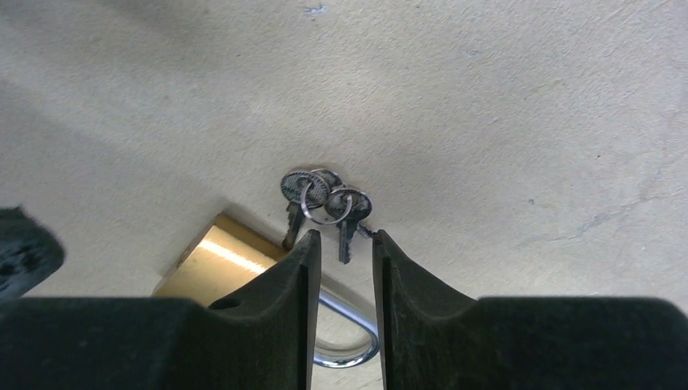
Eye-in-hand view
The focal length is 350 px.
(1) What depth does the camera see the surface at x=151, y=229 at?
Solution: 15.5cm.
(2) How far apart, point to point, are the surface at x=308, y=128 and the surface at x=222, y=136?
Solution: 3.3cm.
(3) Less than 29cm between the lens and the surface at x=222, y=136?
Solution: Yes.
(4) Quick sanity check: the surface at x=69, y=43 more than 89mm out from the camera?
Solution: Yes.
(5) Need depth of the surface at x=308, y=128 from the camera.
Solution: 13.3cm.
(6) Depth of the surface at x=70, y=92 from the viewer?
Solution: 12.2cm.
